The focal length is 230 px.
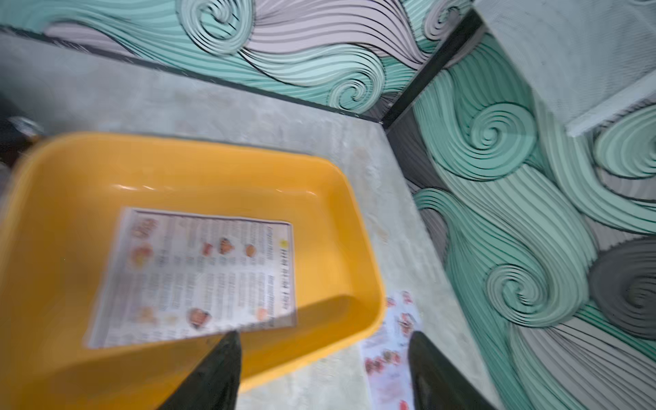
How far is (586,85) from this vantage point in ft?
1.008

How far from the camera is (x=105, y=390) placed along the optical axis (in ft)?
0.668

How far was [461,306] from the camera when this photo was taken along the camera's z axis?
53.0cm

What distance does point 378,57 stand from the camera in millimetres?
532

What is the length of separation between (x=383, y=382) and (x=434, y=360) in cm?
31.9

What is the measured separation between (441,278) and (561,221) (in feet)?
0.724

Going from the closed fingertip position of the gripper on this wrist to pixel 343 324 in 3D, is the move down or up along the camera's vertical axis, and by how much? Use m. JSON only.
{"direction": "down", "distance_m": 0.093}

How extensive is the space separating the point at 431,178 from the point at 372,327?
1.414ft

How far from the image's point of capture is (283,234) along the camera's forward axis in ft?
1.154

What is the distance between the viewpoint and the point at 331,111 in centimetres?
62.4

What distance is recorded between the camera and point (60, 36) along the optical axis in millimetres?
350

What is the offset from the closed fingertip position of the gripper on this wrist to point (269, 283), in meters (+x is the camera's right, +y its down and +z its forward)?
(-0.074, 0.043, 0.215)

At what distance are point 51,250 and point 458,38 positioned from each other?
0.738 m

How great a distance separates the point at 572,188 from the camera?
0.380 metres

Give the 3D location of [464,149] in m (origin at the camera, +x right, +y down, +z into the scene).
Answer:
(0.319, -0.126, 0.521)

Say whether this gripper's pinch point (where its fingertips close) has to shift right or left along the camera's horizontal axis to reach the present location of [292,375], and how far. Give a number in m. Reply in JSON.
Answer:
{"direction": "left", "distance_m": 0.038}

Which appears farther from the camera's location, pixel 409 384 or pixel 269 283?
pixel 409 384

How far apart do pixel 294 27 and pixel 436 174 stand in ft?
1.433

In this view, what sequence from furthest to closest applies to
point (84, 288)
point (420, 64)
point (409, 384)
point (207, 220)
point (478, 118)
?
point (420, 64) → point (478, 118) → point (409, 384) → point (207, 220) → point (84, 288)

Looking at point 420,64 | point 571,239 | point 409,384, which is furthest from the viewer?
point 420,64

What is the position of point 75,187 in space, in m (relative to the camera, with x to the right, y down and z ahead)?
(-0.258, -0.021, 0.238)

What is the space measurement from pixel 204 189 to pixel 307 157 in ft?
0.507

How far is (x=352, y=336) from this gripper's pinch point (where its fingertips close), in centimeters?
19.0

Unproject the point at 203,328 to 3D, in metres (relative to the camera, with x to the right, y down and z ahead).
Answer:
(-0.135, 0.125, 0.257)

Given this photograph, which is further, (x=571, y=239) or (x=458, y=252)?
(x=458, y=252)

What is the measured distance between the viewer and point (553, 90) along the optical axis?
33.3cm

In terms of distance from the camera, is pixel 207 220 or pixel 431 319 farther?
pixel 431 319
